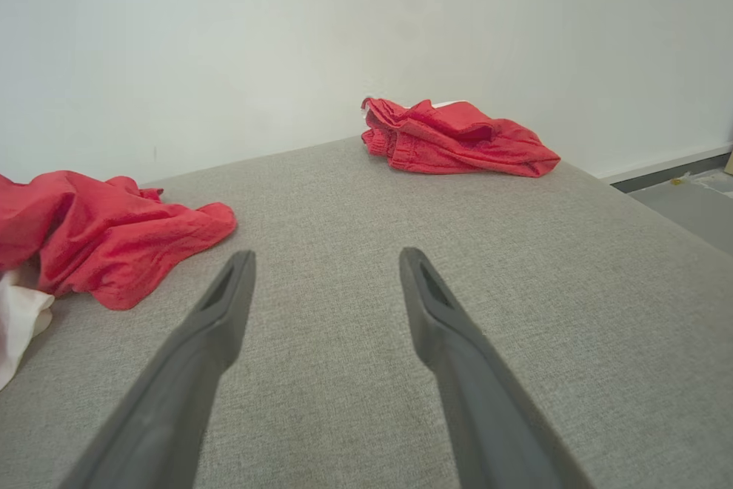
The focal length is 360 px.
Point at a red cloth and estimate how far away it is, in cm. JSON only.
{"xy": [446, 139], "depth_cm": 33.2}
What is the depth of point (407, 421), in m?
0.170
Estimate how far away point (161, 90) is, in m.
0.547
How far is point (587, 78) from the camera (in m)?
0.678
